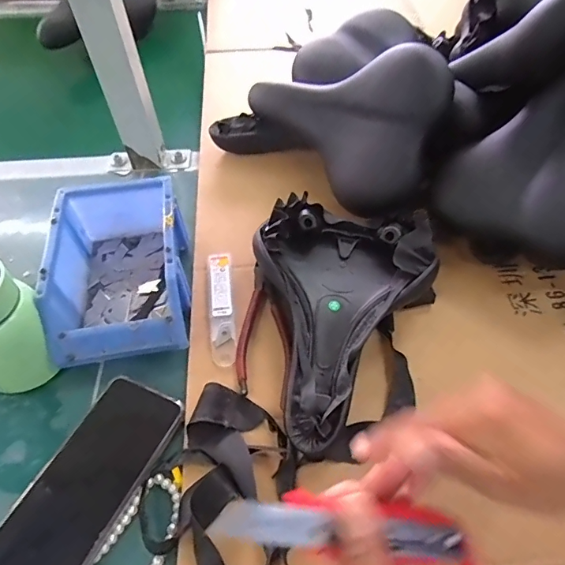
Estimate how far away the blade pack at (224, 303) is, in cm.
43.0
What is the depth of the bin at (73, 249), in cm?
43.6
